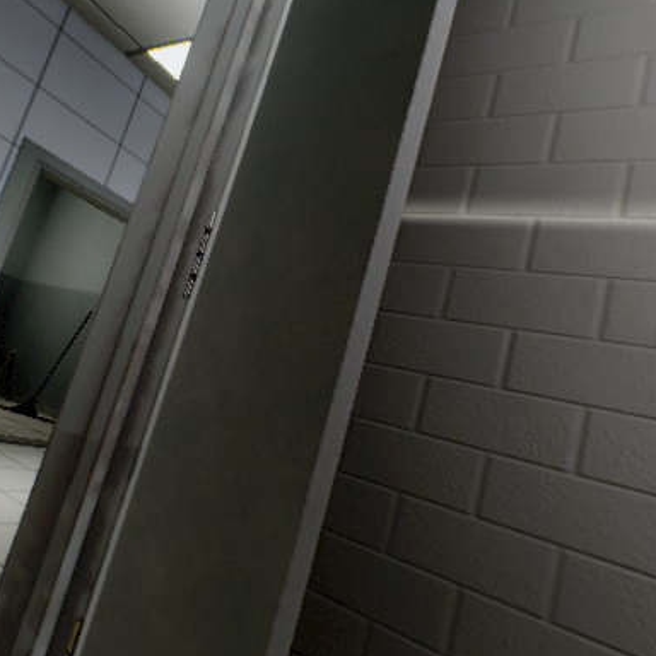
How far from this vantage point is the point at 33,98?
149 inches

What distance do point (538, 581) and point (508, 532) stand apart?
12 cm

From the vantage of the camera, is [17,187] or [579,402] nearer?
[579,402]

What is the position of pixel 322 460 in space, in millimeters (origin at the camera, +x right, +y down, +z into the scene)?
(-12, 176, 742)

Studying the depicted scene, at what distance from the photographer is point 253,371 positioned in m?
0.85

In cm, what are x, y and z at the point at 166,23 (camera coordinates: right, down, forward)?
(-121, -226, 387)

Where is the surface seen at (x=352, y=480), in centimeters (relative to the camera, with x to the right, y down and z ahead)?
(6, 44, 161)

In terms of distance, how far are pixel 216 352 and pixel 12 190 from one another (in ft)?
12.0

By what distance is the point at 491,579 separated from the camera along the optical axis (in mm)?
1391

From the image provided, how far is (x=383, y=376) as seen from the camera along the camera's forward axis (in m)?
1.66

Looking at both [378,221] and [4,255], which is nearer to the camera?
[378,221]

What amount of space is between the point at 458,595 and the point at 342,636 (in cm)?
34

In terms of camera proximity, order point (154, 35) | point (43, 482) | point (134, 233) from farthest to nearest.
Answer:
1. point (154, 35)
2. point (134, 233)
3. point (43, 482)

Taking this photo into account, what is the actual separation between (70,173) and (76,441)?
12.3 feet

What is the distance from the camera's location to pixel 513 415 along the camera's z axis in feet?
4.83

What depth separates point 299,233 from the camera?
88 cm

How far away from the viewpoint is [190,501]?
0.85m

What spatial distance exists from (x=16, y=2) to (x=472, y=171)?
3.71 m

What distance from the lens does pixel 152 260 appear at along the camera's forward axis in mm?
1019

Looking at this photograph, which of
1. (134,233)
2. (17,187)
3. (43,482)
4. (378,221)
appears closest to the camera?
(378,221)

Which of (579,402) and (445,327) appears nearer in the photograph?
(579,402)

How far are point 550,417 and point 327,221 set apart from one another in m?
0.89

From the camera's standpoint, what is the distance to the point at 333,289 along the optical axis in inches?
31.6
